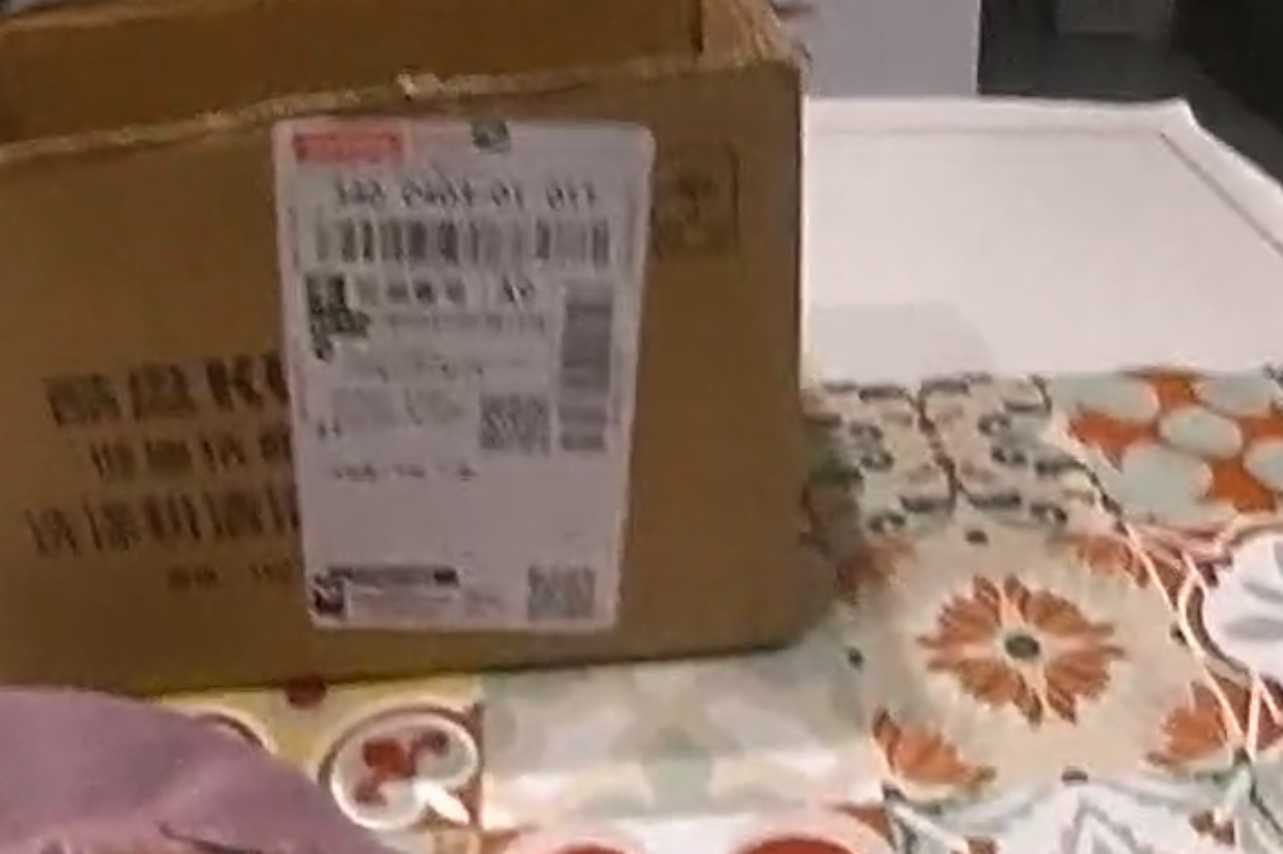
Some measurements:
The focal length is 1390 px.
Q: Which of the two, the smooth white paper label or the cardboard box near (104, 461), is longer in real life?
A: the cardboard box
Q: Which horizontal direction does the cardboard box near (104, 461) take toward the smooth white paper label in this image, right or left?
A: right
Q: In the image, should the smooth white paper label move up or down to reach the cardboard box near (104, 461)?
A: down
